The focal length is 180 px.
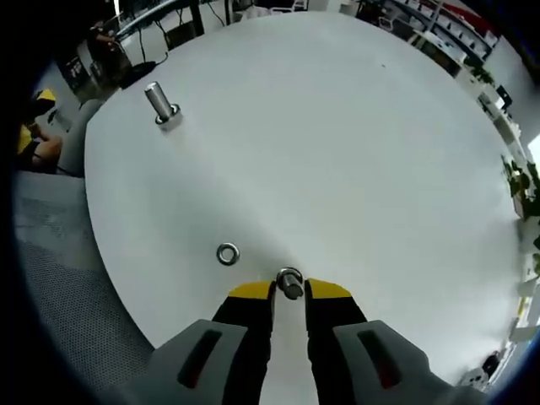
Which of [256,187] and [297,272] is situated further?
[256,187]

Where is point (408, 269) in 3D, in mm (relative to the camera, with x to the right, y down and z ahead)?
(128, 68, 137)

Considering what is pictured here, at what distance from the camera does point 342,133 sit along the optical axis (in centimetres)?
18.4

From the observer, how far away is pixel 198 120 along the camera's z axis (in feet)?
0.617

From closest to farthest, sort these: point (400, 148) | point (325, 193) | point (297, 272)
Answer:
point (297, 272) → point (325, 193) → point (400, 148)

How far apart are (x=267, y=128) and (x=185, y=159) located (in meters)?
0.097

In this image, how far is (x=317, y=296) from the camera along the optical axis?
87 millimetres

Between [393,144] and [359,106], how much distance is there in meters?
0.069

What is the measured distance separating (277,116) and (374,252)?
0.176m

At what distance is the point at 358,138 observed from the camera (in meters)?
0.182

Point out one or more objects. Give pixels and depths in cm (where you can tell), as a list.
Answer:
- small silver ring-shaped washer (228, 254)
- tabletop (354, 152): 17.6 cm

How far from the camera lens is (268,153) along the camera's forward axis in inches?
6.78

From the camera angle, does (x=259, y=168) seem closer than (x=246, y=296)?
No

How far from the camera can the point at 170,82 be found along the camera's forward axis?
0.226 meters

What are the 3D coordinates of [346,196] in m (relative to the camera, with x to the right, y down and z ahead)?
(0.060, -0.005, 0.160)

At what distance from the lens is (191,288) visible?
130mm

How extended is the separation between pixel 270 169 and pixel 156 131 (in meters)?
0.173

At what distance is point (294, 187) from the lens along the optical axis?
0.161 metres
